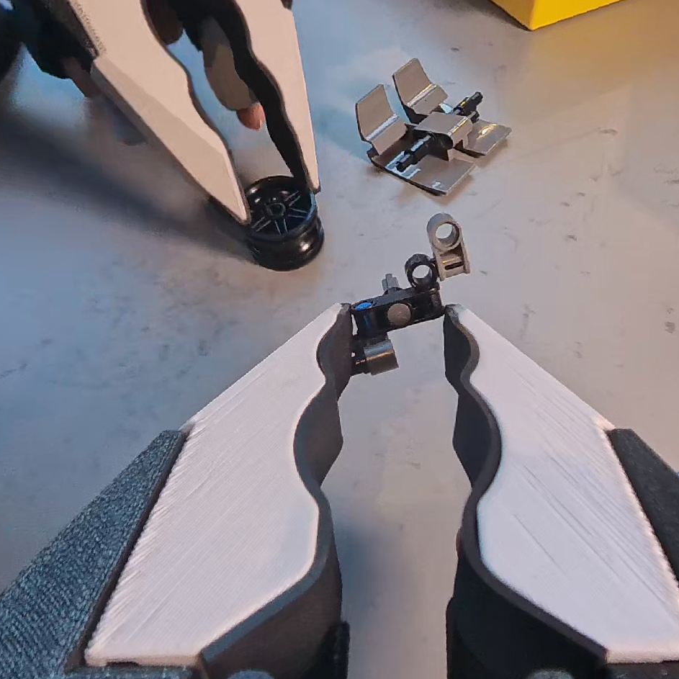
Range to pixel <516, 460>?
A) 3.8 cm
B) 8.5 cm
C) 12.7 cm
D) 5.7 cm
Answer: B
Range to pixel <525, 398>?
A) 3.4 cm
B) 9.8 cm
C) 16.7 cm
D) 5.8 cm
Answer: B
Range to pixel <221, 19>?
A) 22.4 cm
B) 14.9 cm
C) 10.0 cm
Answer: A
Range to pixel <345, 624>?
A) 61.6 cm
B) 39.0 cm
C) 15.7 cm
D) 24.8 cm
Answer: C
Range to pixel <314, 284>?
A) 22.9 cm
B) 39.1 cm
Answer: A
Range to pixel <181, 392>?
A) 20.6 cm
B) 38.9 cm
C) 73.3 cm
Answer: A
